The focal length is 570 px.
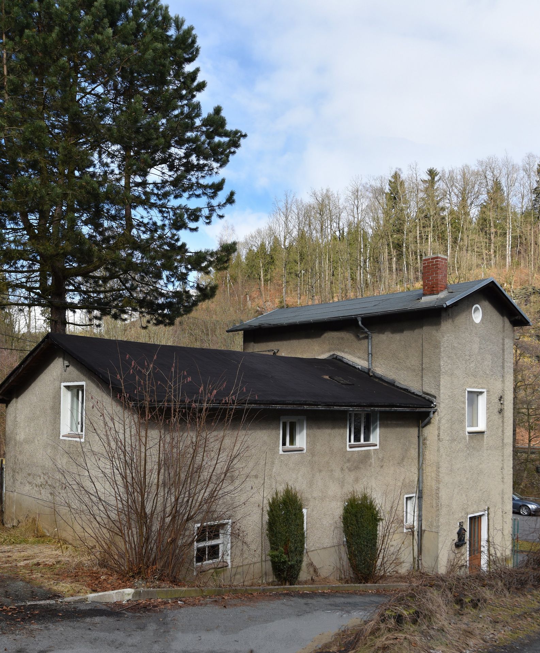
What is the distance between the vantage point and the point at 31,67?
1463cm

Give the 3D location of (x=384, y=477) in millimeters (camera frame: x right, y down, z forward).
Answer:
(2947, 3899, 14579)

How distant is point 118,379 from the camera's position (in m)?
10.0

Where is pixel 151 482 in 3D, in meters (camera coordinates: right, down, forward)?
(-1.82, 2.38, 8.63)

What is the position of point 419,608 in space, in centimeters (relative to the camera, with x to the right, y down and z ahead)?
(157, 296, 592)

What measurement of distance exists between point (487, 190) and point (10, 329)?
4302 centimetres

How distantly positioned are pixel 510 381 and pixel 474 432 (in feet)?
8.07

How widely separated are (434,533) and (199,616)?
10.1 meters

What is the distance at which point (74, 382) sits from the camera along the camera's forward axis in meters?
11.5

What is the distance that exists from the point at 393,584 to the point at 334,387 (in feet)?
15.1

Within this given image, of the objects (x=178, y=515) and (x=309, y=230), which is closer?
(x=178, y=515)

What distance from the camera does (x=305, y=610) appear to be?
794 centimetres

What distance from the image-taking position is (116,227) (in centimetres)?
1586

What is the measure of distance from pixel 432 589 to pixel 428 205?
155ft

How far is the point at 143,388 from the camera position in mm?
9860

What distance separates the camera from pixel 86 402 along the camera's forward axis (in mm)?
11025

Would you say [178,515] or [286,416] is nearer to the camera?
[178,515]

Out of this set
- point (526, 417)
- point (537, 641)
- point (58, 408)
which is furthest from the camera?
point (526, 417)

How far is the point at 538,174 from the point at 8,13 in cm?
5263

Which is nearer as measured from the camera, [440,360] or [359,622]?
[359,622]

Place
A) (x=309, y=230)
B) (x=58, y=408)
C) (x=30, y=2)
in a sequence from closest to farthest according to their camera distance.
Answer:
1. (x=58, y=408)
2. (x=30, y=2)
3. (x=309, y=230)

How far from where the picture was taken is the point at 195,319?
41.5m

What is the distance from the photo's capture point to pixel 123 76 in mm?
15741
